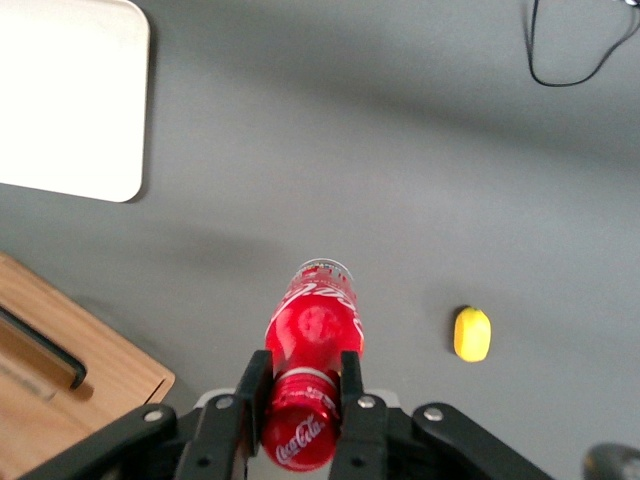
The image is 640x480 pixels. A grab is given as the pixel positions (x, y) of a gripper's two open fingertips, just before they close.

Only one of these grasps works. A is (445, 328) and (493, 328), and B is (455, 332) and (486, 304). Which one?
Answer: A

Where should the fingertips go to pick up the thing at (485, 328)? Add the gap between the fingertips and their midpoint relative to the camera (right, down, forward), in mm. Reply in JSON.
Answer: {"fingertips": [[440, 332], [496, 336]], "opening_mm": 85, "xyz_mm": [216, 142, 578]}

